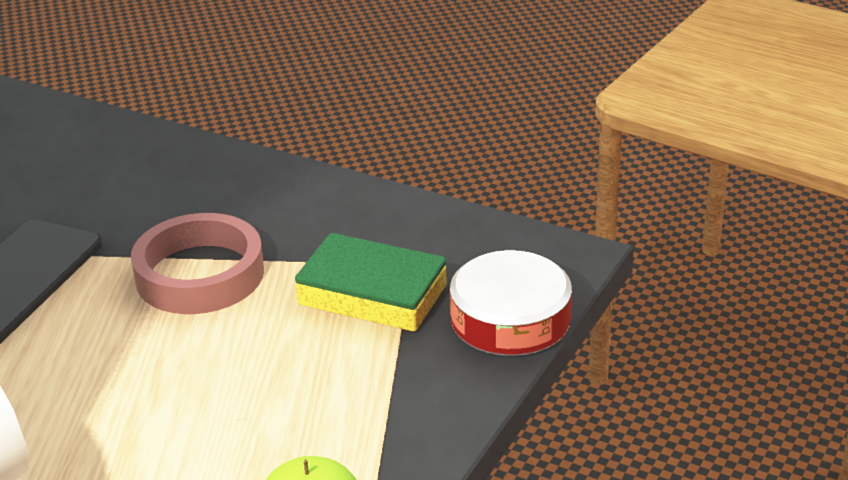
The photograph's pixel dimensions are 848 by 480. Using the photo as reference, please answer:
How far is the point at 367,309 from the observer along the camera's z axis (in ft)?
3.31

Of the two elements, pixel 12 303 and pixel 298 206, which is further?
pixel 298 206

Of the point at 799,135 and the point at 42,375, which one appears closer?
the point at 42,375

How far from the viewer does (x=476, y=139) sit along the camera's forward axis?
8.652ft

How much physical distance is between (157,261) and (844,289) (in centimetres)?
143.6

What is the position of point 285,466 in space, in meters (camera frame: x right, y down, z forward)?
(-0.080, 0.130, 0.819)

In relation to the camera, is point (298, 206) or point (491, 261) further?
point (298, 206)

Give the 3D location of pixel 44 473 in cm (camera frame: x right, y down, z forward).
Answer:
(-24.0, 14.8, 90.0)

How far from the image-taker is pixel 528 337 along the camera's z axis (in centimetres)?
97.0

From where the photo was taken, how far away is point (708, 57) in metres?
1.90

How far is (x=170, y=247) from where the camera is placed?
1.09m

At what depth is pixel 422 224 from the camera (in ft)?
3.67

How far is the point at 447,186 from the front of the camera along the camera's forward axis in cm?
250.8

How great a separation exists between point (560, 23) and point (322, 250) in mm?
2058

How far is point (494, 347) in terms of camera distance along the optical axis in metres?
0.98

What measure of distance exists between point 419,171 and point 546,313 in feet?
5.24

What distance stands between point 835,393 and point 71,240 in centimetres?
128.7
